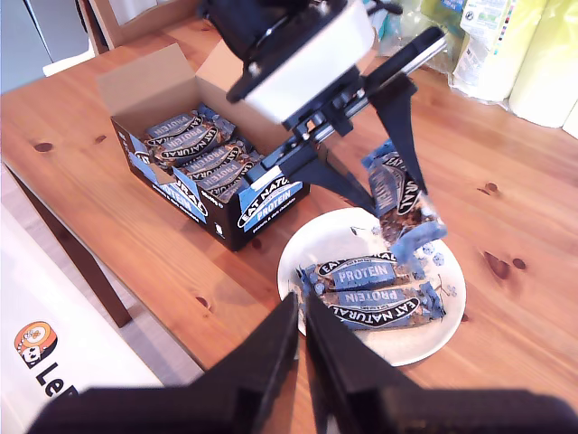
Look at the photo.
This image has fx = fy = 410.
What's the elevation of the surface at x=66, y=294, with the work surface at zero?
16 mm.

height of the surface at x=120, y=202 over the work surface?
0 mm.

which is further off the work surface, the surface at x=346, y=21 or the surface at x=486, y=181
The surface at x=346, y=21.

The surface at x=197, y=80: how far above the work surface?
82 mm.

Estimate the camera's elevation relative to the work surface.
398 mm.

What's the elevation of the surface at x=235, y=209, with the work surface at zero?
72 mm.

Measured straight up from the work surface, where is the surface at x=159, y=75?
103 mm.

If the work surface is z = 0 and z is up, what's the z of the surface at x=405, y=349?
16 mm.

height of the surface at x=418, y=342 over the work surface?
18 mm.

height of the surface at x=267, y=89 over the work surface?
289 mm.

